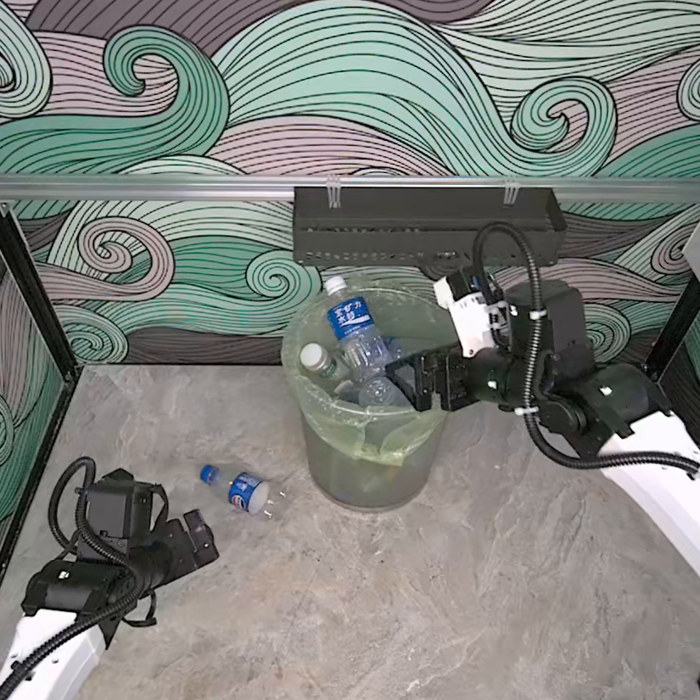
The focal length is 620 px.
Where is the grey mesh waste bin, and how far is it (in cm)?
(348, 477), 96.5 cm
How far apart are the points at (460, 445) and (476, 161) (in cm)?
47.6
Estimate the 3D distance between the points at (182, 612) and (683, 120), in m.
1.034
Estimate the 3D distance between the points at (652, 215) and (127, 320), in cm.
95.1
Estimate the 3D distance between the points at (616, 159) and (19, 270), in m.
0.994
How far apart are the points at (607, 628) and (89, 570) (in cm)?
72.6
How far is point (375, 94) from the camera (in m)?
0.873
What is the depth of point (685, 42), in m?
0.830
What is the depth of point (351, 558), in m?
0.968
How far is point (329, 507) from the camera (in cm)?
102.5
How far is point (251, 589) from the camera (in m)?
0.945
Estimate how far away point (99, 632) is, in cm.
53.3
